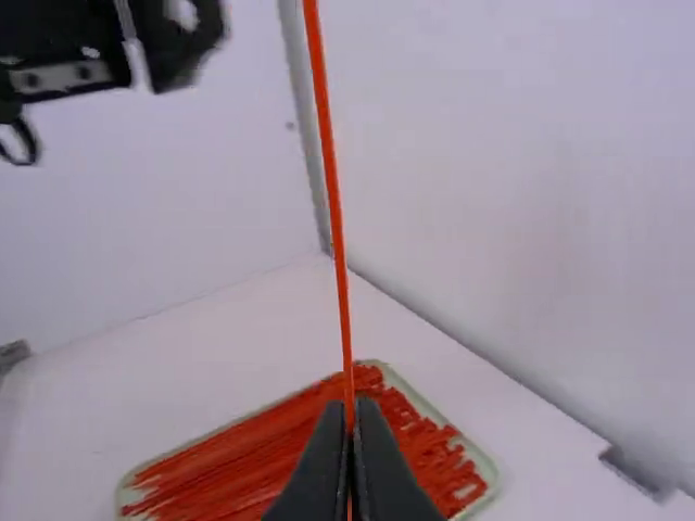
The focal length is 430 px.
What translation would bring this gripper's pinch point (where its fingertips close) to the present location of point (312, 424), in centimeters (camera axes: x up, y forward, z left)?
(-16.8, 44.7, 4.7)

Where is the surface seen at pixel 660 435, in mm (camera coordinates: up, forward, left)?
(-177, 439, -325)

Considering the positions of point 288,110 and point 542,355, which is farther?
point 288,110

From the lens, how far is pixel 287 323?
77.2 cm

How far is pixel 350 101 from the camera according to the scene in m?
0.752

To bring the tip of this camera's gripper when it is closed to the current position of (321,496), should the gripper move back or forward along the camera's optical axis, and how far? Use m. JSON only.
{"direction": "back", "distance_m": 0.038}

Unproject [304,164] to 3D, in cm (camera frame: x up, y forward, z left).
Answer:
(22.2, 93.8, 9.7)

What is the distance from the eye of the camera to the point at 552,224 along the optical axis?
0.474 metres

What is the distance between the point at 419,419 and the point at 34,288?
699 millimetres

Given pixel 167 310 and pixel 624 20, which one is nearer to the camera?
pixel 624 20

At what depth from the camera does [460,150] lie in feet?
1.838

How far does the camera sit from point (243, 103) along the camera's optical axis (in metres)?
0.831

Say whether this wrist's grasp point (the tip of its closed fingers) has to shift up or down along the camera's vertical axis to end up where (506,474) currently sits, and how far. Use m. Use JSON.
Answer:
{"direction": "down", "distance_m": 0.192}

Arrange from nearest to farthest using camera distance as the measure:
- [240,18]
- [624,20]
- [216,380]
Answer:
[624,20] → [216,380] → [240,18]

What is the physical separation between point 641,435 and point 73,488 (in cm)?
65.8

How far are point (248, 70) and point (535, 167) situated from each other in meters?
0.593

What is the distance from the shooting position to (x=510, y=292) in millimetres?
562

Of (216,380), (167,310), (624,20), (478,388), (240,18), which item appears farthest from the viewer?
(167,310)

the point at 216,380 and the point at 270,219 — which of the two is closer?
the point at 216,380

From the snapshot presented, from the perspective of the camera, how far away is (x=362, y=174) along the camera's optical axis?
0.802m

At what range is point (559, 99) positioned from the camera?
41.9 centimetres

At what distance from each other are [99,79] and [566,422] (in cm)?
56.2

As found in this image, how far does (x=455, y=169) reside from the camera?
582mm

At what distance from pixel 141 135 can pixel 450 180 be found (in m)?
0.550

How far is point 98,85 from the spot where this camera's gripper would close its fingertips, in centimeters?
18.6

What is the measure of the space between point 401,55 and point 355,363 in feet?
1.477

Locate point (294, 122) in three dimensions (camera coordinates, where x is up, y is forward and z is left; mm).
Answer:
(302, 896, 114)
